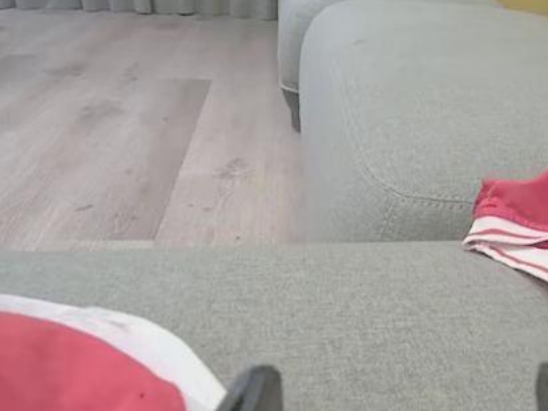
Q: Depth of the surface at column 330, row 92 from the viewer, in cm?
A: 86.6 cm, roughly.
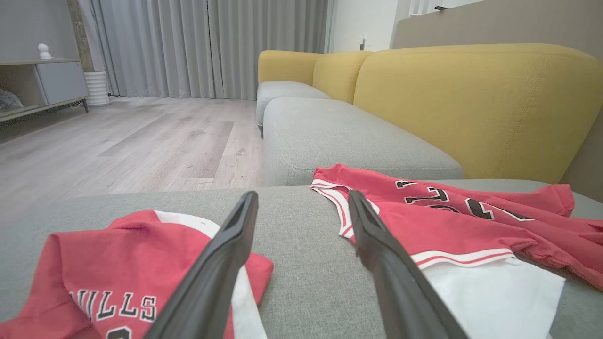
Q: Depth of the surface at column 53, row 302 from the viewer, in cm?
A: 12.4 cm, roughly.
